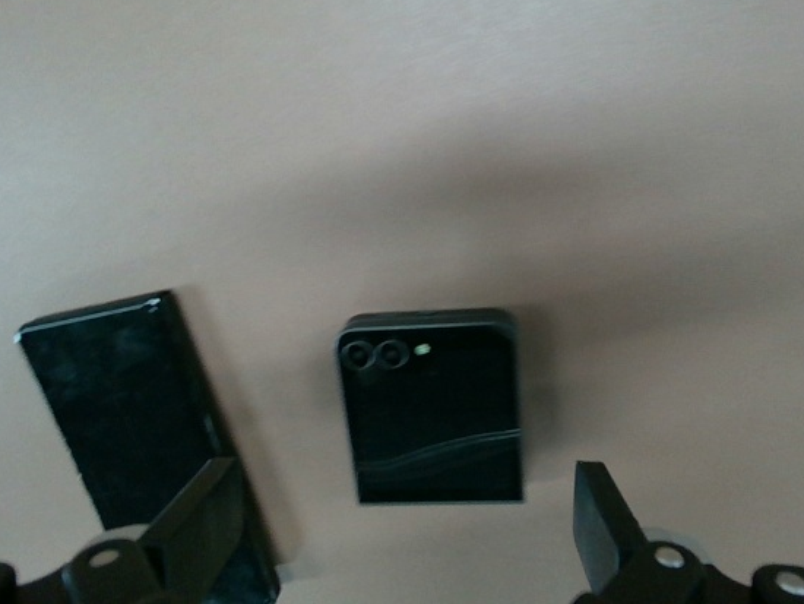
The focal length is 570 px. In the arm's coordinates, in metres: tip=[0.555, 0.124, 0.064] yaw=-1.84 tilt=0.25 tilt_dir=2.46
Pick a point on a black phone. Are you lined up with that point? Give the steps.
Black phone: at (429, 376)
Where the gripper would land: (432, 372)
Error right in the picture ≈ -0.002 m
Error up in the picture ≈ -0.001 m
Picture right, in the arm's axes = (cos(yaw), sin(yaw)) = (cos(-1.84), sin(-1.84)) = (-0.266, -0.964)
Picture up, in the arm's axes = (-sin(yaw), cos(yaw)) = (0.964, -0.266)
Move = error right * picture right + error up * picture up = -0.002 * (-0.266, -0.964) + (-0.001) * (0.964, -0.266) = (0.000, 0.002) m
Goal = tip + move = (0.555, 0.124) + (0.000, 0.002) = (0.555, 0.126) m
Distance to move = sqrt(0.000^2 + 0.002^2) = 0.002 m
Lined up (within 0.02 m)? 0.002 < 0.02, so yes
